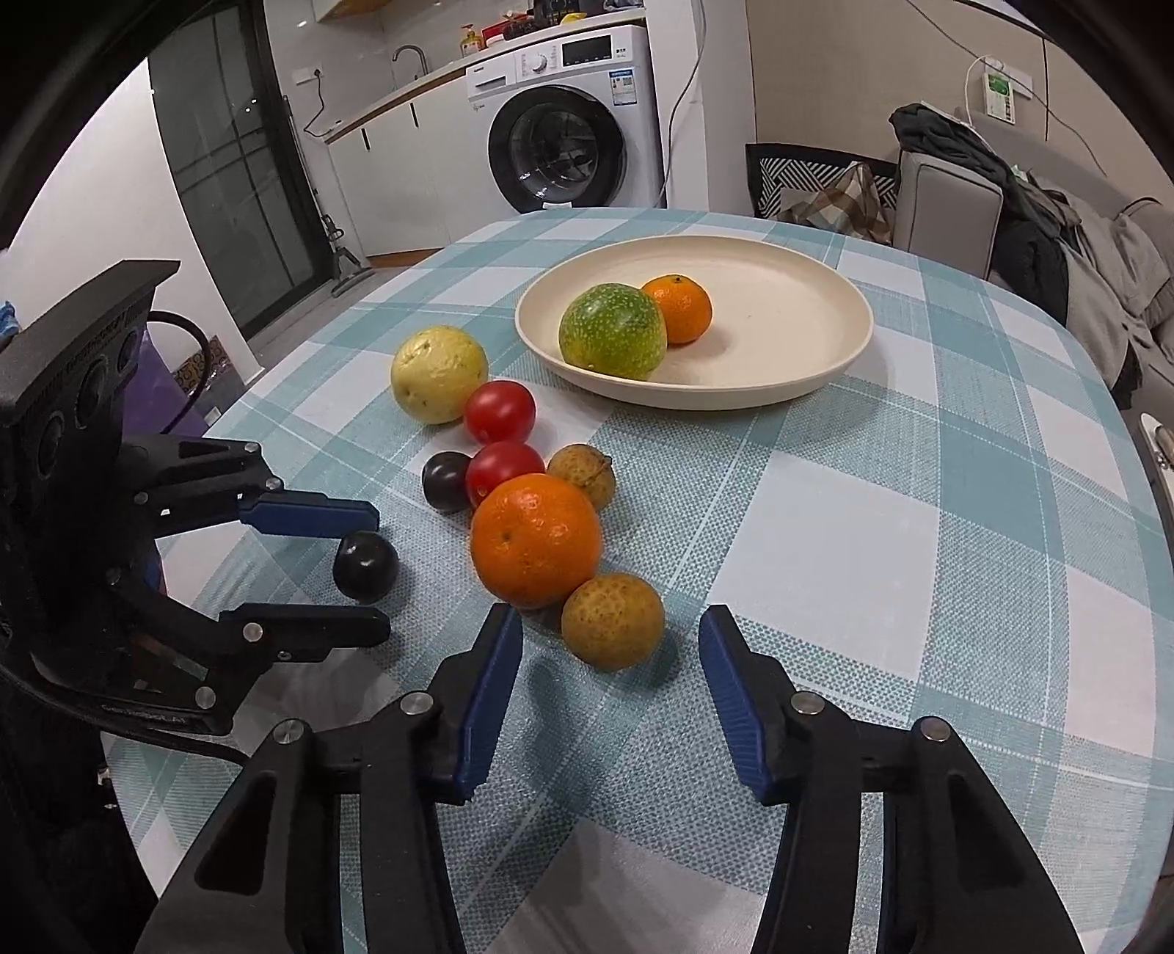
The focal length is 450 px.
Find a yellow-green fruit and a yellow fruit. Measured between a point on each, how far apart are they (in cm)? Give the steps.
Yellow-green fruit: at (613, 621), depth: about 11.3 cm
Yellow fruit: at (580, 465), depth: about 15.1 cm
Difference across the image: about 4.5 cm
Depth difference = 15.1 - 11.3 = 3.8 cm
Total distance = sqrt(difference across the image^2 + depth difference^2) = sqrt(4.5^2 + 3.8^2) = 5.9 cm
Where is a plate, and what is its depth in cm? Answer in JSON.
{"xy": [792, 323], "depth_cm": 23.1}
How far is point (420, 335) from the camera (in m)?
0.187
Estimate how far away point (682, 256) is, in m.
0.286
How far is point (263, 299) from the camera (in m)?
1.581
